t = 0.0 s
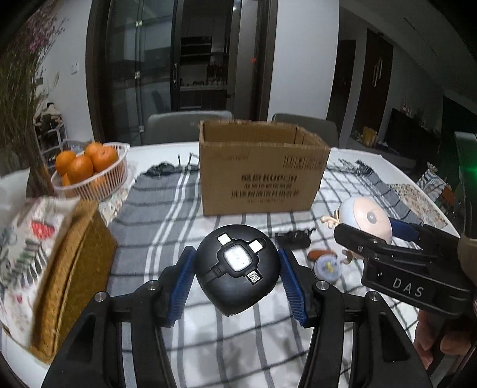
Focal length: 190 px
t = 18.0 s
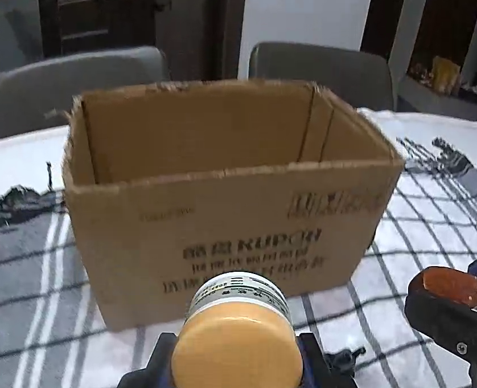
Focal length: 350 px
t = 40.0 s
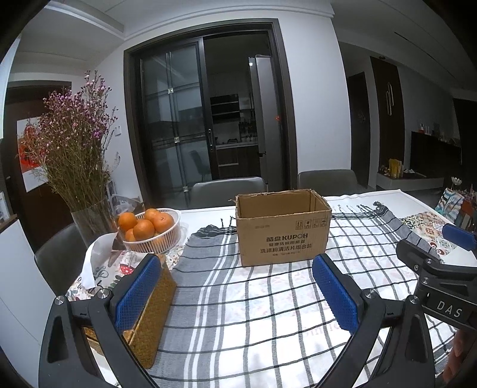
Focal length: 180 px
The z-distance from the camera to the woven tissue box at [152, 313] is 272 millimetres.
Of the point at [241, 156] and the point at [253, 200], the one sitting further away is the point at [241, 156].
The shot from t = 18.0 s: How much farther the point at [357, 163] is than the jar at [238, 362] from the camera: 130 millimetres.
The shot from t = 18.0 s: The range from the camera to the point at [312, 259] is 274 millimetres.
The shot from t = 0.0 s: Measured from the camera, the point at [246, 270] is 97 millimetres away.
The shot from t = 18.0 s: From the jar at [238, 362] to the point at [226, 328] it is 12 millimetres.
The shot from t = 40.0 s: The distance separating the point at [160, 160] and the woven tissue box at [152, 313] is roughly 1682 millimetres.
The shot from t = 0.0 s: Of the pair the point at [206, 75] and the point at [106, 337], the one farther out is the point at [206, 75].
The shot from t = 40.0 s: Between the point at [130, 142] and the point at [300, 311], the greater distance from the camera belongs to the point at [130, 142].
